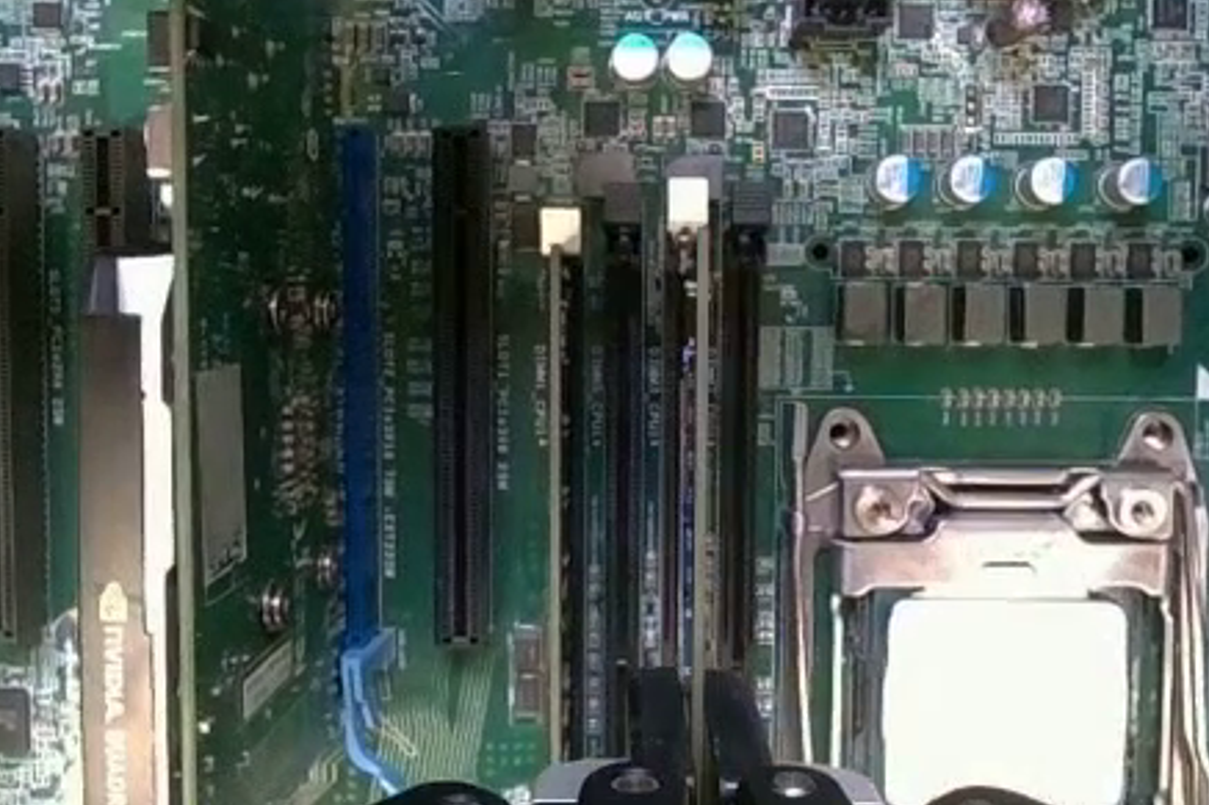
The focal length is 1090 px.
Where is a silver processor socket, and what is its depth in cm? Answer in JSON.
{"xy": [1005, 665], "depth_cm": 19.0}
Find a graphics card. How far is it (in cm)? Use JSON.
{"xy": [125, 579], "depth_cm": 12.7}
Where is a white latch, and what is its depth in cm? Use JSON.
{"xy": [693, 200], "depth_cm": 17.4}
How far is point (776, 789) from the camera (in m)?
0.110
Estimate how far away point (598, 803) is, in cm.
10.5
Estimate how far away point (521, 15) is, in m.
0.192
